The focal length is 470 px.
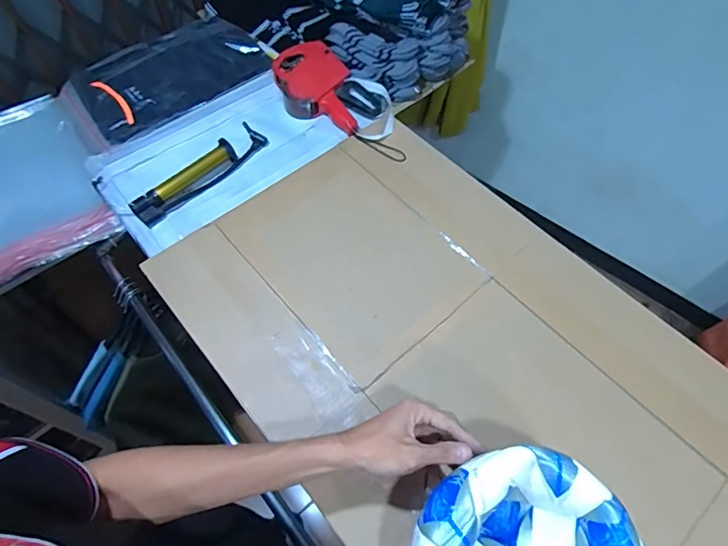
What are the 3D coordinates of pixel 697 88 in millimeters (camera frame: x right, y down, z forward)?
(1036, -573, 1470)

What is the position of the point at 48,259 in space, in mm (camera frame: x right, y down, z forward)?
(-542, -24, 812)

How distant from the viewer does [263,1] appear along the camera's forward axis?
3.787ft

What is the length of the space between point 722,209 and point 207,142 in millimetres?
1584

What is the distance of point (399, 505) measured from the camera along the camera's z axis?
543 millimetres

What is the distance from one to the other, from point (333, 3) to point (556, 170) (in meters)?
1.10

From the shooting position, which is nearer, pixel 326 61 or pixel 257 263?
pixel 257 263

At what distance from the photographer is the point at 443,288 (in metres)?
0.70

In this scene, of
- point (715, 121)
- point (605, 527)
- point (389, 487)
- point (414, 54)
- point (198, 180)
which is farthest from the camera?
point (715, 121)

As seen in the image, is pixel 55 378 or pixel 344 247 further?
pixel 55 378

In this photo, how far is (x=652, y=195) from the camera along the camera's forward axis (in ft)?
5.42

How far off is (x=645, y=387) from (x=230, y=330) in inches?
21.95

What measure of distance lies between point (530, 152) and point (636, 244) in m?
0.52

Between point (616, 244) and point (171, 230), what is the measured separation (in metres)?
1.57

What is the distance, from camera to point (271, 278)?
69.2cm

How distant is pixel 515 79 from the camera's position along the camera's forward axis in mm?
1775

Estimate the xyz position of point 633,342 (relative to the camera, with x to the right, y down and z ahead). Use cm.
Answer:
(36.9, 9.5, 64.8)

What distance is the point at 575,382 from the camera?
25.07 inches

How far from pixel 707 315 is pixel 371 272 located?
59.06 inches

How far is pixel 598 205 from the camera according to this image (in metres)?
1.76

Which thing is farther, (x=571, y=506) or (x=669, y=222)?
(x=669, y=222)

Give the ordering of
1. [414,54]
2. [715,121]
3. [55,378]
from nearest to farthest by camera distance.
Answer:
1. [414,54]
2. [55,378]
3. [715,121]

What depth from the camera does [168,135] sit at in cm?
86.0
